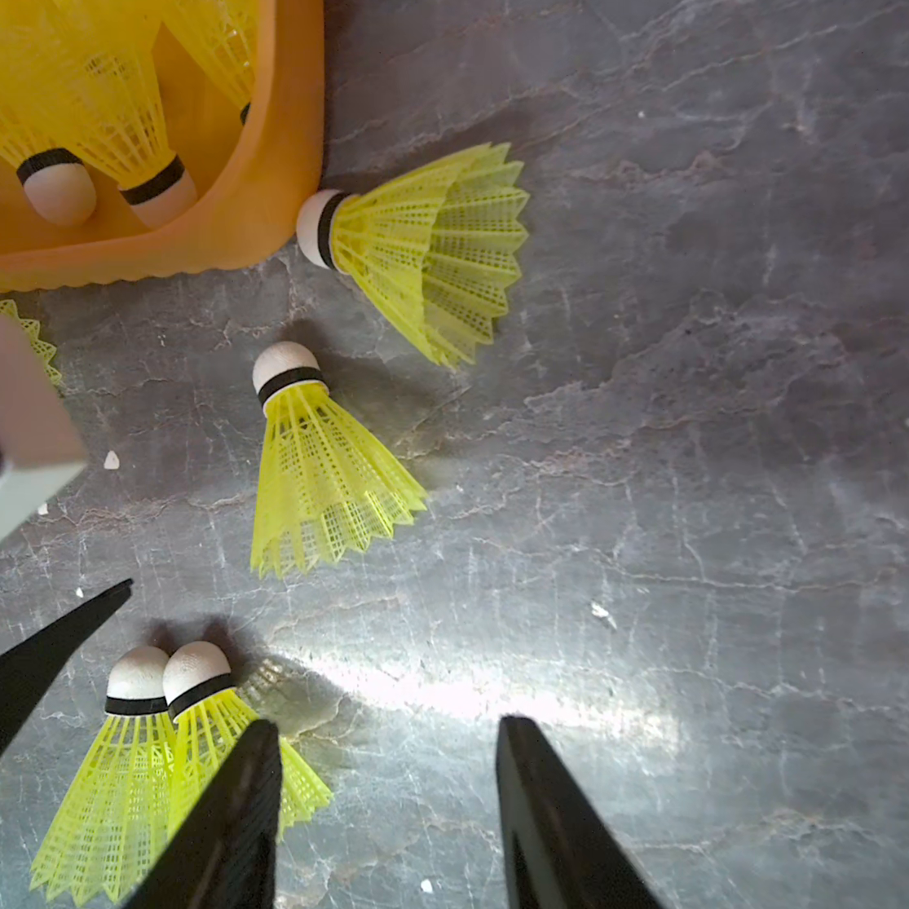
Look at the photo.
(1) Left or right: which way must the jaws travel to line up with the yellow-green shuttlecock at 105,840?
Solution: With respect to the fingers, the yellow-green shuttlecock at 105,840 is located on the left.
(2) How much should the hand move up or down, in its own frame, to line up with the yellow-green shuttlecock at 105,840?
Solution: The TCP, moving up or down in the end effector's frame to center on the yellow-green shuttlecock at 105,840, needs to go 12.9 cm down.
